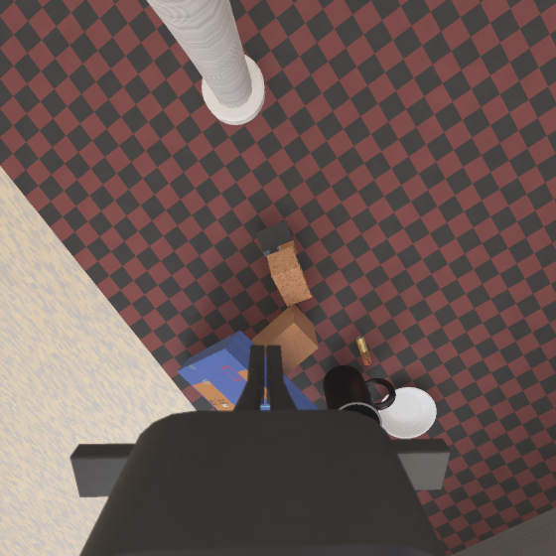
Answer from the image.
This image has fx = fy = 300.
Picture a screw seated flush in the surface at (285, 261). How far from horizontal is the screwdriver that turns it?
35°

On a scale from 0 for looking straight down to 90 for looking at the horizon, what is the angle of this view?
12°

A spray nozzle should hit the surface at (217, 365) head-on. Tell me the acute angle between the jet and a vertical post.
42°

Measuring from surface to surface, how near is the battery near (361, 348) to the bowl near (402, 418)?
60 millimetres

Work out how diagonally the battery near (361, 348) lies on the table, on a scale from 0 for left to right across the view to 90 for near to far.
71°

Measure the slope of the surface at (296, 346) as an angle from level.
0°

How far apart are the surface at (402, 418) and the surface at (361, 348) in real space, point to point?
158 millimetres

